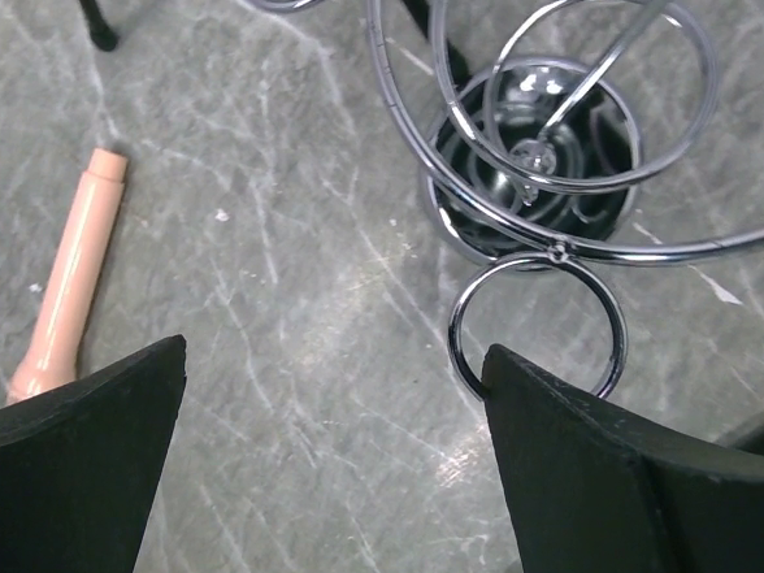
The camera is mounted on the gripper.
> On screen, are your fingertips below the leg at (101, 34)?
Yes
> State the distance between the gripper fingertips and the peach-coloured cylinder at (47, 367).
Approximately 349 millimetres
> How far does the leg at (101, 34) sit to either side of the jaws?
Left by 191 millimetres
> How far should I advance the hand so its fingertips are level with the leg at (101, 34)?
Approximately 314 millimetres
